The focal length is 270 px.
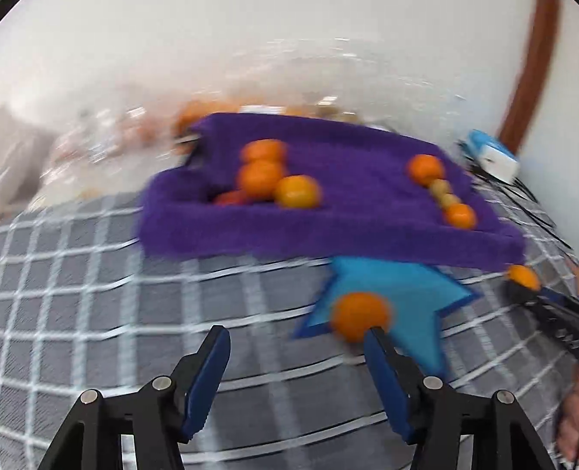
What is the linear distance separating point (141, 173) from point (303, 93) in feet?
0.902

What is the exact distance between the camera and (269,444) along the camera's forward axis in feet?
0.327

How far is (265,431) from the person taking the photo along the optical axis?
0.105 m

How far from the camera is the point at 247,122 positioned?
0.314 m

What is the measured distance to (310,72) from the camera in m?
0.369

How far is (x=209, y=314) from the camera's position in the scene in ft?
0.502

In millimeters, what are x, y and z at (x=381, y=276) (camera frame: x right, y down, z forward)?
(69, 30, 190)

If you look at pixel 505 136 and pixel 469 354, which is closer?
pixel 469 354

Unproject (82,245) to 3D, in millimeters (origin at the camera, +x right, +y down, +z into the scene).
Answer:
(-176, 3, 174)

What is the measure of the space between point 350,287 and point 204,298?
9.9 cm

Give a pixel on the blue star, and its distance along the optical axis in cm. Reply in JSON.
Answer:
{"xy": [410, 282], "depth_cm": 18.9}

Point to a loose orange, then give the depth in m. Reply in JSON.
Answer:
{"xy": [360, 316], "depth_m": 0.143}

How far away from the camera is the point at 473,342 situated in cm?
15.2

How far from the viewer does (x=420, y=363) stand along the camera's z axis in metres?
0.139

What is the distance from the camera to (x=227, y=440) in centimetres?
9.9

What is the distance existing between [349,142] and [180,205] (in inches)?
9.79

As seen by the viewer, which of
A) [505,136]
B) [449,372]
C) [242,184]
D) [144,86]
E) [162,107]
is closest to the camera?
[449,372]

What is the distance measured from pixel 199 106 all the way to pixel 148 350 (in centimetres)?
34.2

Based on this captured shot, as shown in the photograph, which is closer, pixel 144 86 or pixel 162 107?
pixel 162 107
